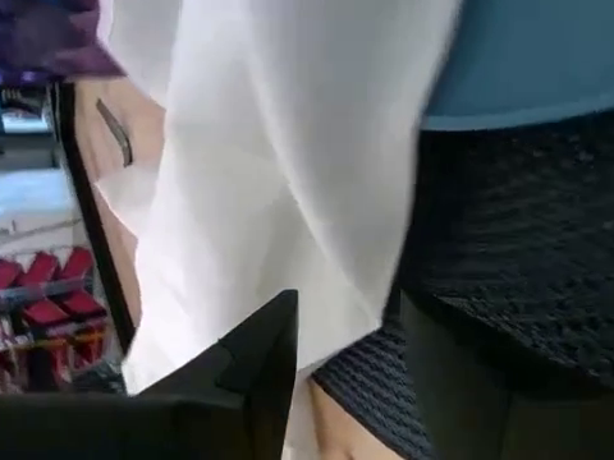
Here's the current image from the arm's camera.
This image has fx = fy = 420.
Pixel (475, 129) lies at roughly 10.6 centimeters from the camera.
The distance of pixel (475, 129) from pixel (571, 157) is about 2.5 centimeters.
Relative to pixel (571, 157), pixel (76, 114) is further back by 52.2 centimeters.
